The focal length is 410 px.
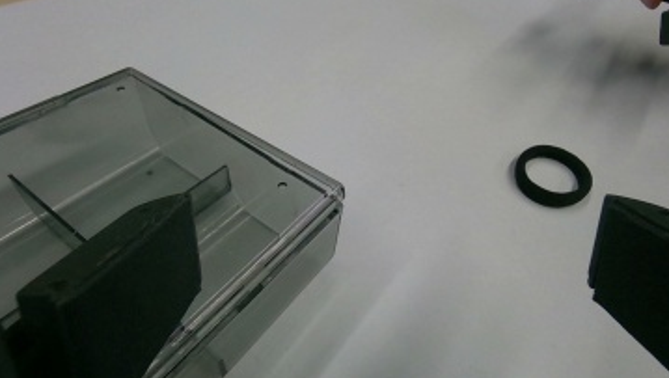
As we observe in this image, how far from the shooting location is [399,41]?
331 millimetres

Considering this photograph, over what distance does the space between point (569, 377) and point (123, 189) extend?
0.217 metres

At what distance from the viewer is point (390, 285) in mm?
179

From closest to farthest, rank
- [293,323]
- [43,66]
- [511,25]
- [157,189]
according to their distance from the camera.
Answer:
[293,323] → [157,189] → [43,66] → [511,25]

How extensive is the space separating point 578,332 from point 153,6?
0.375 m

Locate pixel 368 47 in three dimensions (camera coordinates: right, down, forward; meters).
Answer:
(0.027, -0.113, 0.320)

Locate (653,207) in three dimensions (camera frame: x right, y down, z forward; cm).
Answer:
(6.3, 0.4, 7.6)

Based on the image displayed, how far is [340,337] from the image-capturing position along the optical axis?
0.162m

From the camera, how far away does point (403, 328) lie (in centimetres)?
16.6

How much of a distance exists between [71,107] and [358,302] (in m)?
0.146

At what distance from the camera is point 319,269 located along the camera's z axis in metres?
0.177

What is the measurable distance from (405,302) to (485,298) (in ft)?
0.120

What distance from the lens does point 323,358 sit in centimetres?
15.7

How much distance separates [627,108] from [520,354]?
232mm

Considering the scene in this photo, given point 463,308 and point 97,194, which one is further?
point 97,194

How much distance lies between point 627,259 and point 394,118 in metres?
0.196

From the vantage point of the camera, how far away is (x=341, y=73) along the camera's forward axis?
0.290 meters

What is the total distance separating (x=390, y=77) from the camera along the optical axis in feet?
0.960

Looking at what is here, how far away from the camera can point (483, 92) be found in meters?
0.288

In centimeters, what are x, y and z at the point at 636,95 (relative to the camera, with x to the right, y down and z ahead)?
(23.9, -7.4, 30.2)

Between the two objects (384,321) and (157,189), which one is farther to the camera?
(157,189)

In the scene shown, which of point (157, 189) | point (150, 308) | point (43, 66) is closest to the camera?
point (150, 308)

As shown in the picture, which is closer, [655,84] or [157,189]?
[157,189]
